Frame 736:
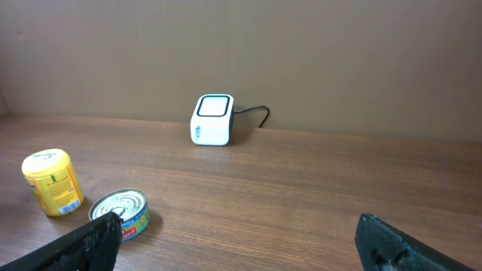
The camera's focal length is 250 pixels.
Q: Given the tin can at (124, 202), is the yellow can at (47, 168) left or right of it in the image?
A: Left
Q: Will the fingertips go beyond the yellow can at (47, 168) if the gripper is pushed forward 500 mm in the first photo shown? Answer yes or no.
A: Yes
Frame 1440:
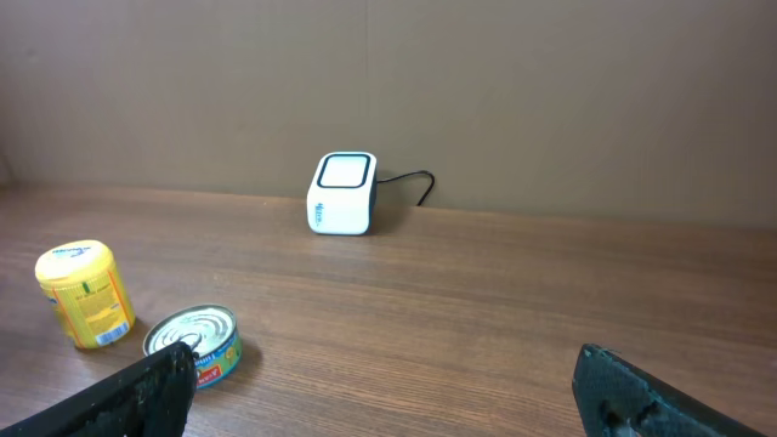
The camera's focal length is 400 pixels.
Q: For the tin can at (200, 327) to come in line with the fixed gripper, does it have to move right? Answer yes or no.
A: Yes
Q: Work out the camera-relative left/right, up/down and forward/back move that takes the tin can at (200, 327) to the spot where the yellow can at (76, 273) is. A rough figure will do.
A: 105 mm to the left / 47 mm up / 5 mm back
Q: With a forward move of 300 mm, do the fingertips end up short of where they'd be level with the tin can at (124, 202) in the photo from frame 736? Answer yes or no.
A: No
